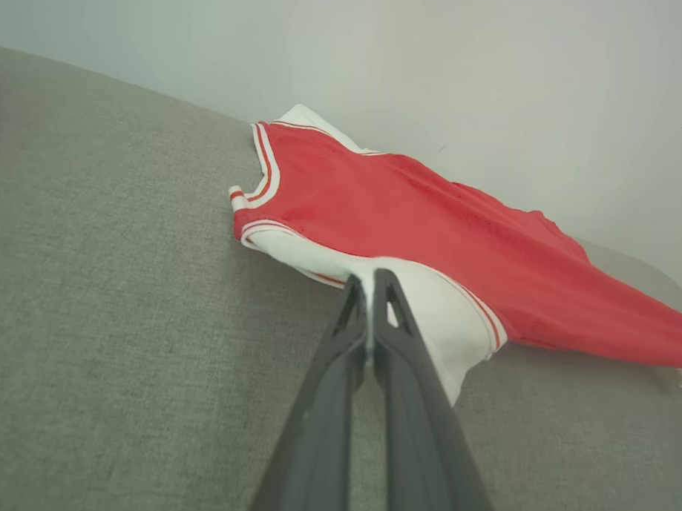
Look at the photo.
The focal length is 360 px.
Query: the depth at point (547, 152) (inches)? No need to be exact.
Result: 23 in or so.
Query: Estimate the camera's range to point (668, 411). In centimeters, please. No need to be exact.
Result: 27 cm, roughly.
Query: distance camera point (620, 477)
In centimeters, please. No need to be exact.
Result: The depth is 21 cm.
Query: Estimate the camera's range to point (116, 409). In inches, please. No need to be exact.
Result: 6 in from the camera.
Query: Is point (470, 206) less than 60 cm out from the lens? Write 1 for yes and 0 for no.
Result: 1
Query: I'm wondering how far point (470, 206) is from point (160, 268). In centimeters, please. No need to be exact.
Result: Around 28 cm.
